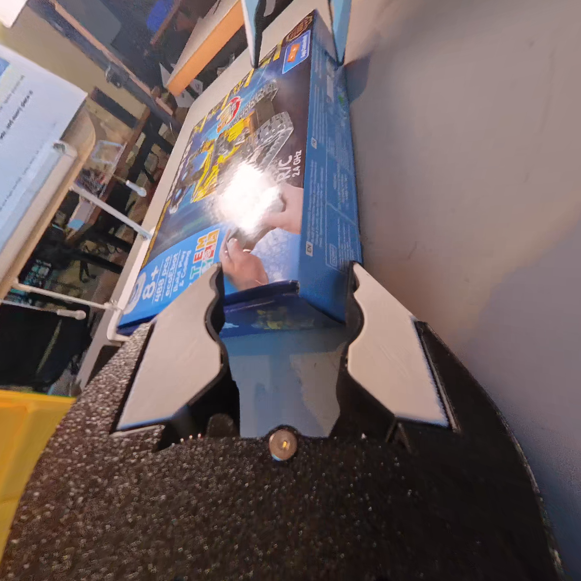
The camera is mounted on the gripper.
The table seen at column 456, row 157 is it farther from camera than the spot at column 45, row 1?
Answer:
no
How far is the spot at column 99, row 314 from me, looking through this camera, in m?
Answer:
approximately 2.803 meters
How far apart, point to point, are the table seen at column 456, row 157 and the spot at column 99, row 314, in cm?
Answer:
approximately 352.6 centimeters
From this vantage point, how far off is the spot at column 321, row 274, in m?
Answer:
approximately 0.131 meters
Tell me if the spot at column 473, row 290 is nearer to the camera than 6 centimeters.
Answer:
no
